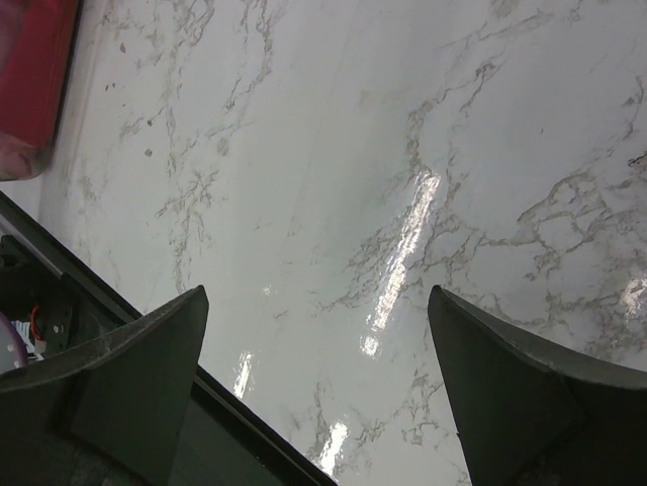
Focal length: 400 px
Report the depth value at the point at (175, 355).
4.6 in

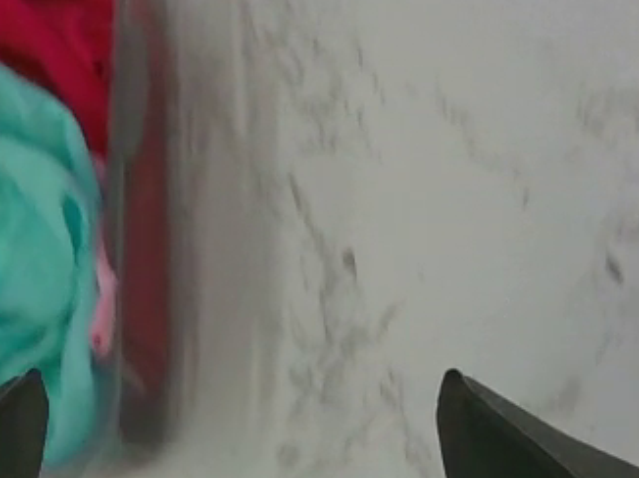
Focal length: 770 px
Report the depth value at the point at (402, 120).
17.1 in

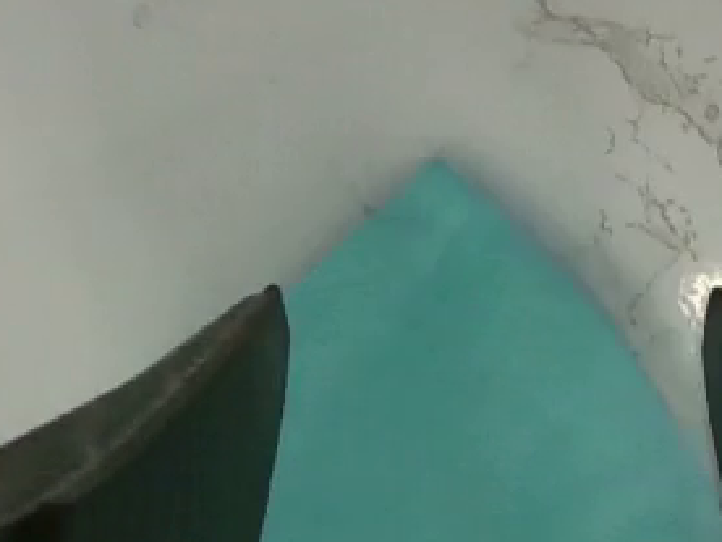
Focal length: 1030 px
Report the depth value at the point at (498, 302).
11.0 in

